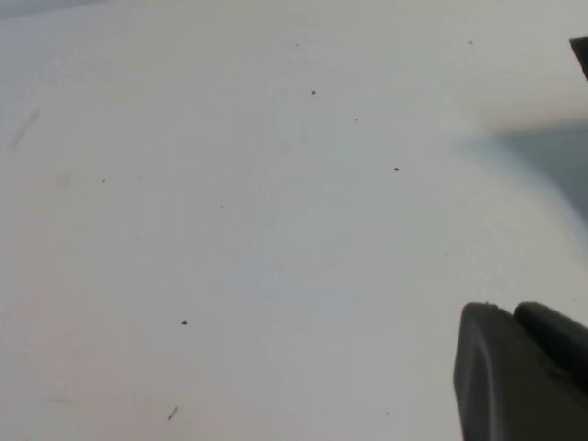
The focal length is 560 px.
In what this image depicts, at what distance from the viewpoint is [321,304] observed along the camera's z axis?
0.924 feet

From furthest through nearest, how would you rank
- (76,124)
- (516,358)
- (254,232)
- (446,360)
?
1. (76,124)
2. (254,232)
3. (446,360)
4. (516,358)

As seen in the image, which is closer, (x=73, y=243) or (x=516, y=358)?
(x=516, y=358)

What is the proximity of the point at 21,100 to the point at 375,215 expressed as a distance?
323 mm

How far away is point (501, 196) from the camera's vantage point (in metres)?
0.324

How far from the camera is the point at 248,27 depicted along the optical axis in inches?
20.80

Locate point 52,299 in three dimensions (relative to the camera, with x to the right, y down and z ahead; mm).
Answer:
(-129, 36, 304)

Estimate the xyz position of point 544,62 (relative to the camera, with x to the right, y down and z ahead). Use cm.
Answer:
(19.3, -13.0, 42.8)

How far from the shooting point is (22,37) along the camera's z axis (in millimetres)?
561

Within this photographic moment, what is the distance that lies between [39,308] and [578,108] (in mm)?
359

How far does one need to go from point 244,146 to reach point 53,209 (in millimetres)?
131

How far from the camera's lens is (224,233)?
1.072ft

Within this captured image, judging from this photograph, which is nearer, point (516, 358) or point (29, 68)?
point (516, 358)

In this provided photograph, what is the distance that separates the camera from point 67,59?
51.4 cm

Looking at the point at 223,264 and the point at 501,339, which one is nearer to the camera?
the point at 501,339

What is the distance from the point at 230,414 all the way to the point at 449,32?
0.379 meters

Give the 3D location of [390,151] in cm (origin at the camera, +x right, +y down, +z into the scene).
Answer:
(6.5, -5.4, 36.7)

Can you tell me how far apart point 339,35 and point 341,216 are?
0.779ft

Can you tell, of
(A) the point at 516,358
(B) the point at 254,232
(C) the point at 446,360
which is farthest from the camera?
(B) the point at 254,232

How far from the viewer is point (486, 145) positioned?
36.0 cm

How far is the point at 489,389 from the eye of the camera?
8.2cm

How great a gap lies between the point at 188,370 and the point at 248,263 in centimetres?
7.0

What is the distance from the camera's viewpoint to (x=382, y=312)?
274 millimetres
